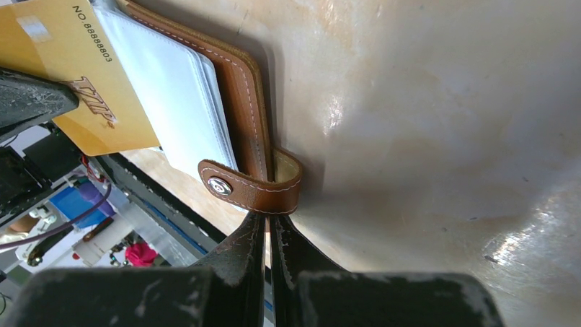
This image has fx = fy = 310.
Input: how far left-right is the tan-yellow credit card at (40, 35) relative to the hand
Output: Something like 9.5 cm left.
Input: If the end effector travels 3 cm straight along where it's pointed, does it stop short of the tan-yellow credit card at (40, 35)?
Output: Yes.
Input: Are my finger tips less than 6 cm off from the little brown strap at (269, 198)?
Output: Yes.
